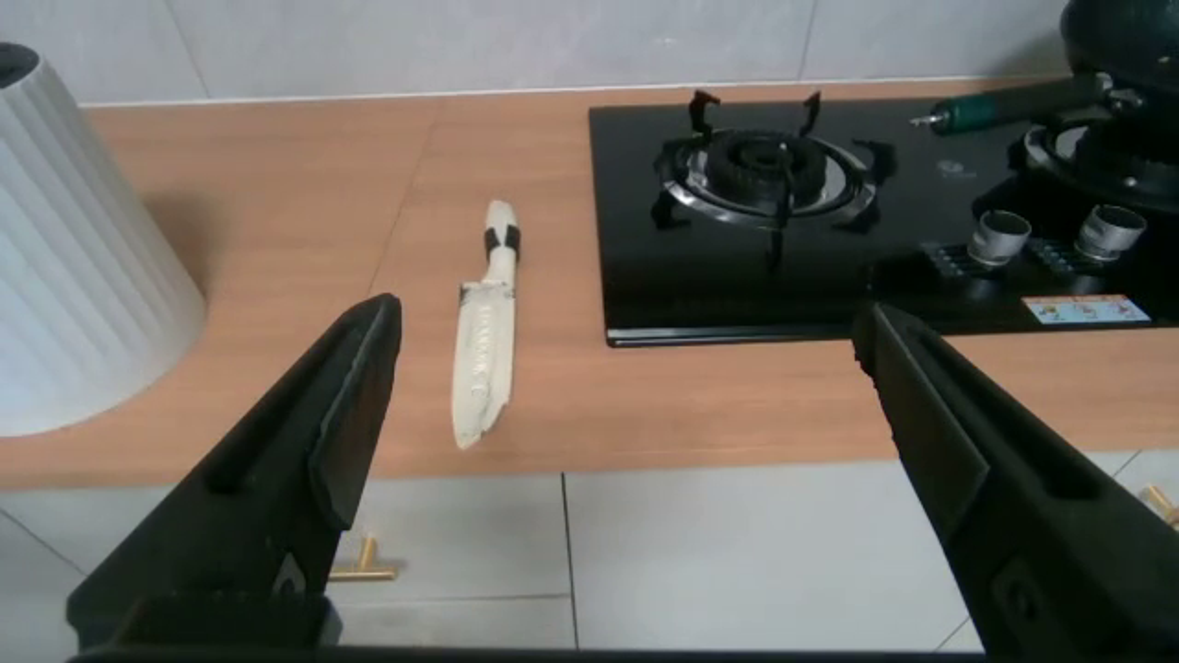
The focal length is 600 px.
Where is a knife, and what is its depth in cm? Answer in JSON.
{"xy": [485, 348], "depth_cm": 41.9}
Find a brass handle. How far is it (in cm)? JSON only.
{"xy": [365, 571], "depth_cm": 46.3}
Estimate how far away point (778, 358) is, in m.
0.424
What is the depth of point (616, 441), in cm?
37.9
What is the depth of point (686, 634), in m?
0.654
